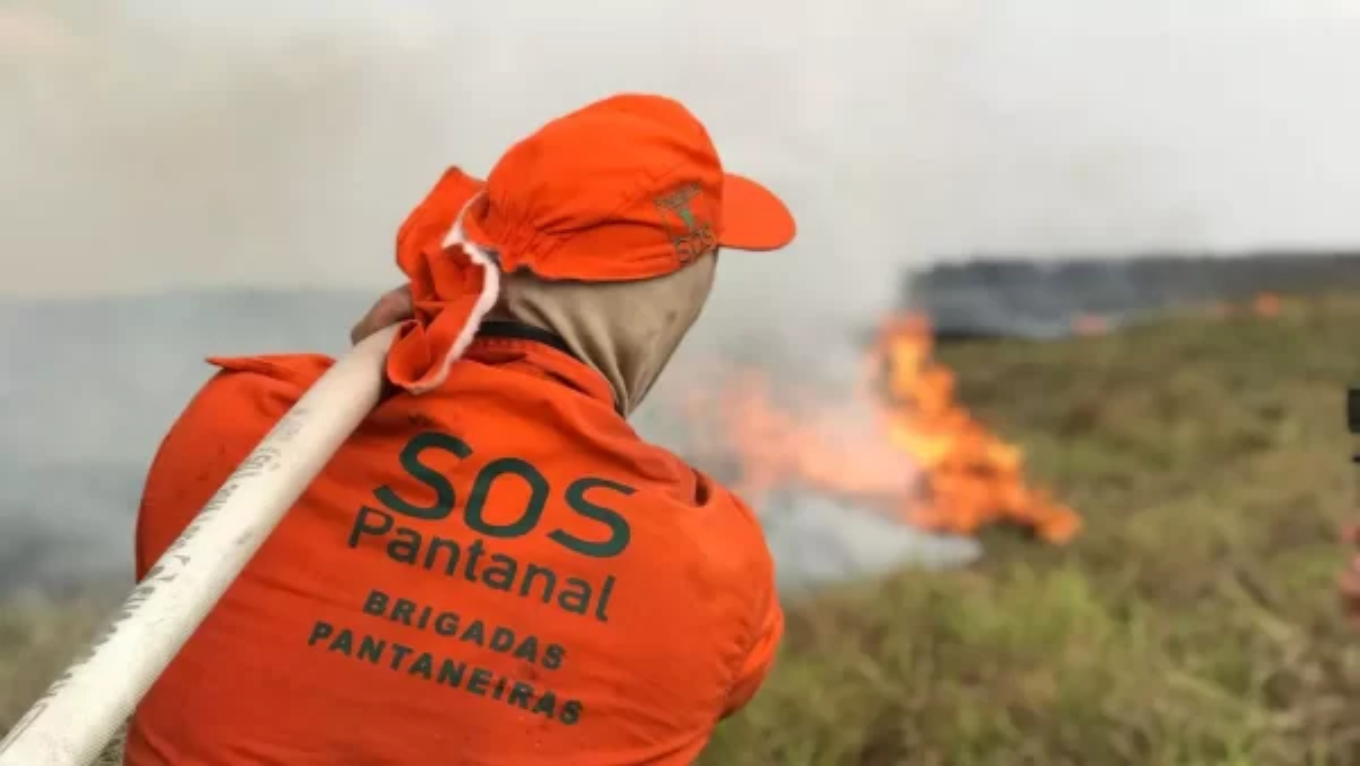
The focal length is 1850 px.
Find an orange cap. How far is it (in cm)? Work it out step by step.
Position in the image: (570, 218)
Opposite edges: (411, 286), (719, 159)
Apparent size = sqrt((719 - 411)^2 + (286 - 159)^2) = 333 px
Real size ≈ 24.0 cm
Distance = focal length * real size / apparent size = 1850 * 24.0 / 333 = 133.3 cm
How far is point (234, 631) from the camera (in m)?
1.257
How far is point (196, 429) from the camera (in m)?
1.322
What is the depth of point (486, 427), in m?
1.272
